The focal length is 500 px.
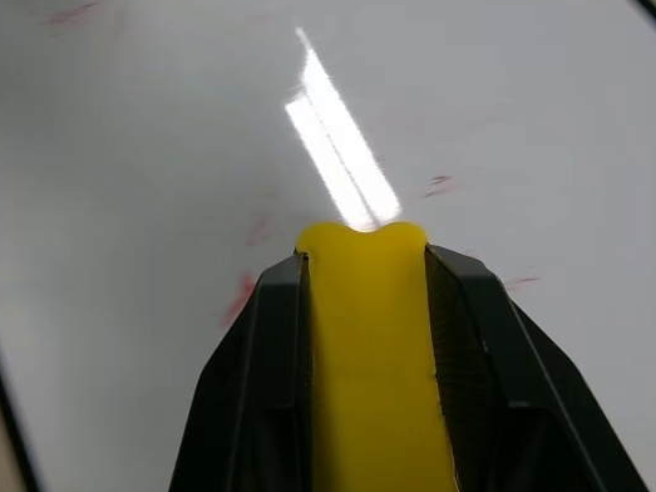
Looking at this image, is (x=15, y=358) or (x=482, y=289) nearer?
(x=482, y=289)

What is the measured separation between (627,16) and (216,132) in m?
0.122

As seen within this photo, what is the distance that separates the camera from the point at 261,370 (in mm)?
66

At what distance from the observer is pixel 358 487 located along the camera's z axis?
82mm

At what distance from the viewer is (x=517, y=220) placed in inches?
5.09

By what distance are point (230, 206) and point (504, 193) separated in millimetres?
73

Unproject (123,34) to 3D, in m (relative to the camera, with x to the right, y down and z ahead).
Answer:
(-0.061, -0.063, 0.143)

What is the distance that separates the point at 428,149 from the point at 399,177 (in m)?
0.011

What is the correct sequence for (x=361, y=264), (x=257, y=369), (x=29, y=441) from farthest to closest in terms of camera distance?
(x=29, y=441), (x=361, y=264), (x=257, y=369)

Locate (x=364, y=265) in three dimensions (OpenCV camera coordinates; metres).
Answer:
(0.007, 0.004, 0.097)

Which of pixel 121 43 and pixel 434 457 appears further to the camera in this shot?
pixel 121 43

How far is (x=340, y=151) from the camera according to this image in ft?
0.442

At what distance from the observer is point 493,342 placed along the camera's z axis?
0.225ft

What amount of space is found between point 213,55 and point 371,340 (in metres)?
0.097

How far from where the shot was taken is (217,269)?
0.130 m

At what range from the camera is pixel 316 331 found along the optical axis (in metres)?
0.092

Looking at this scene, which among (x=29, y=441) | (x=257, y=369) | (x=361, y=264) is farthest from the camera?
(x=29, y=441)

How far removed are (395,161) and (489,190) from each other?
0.085 feet

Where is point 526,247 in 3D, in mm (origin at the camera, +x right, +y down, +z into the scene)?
(51, 0, 128)

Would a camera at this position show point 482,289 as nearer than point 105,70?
Yes

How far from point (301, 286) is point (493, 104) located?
0.086 metres

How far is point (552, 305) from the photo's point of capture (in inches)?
4.92

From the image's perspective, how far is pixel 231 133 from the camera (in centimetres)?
13.6
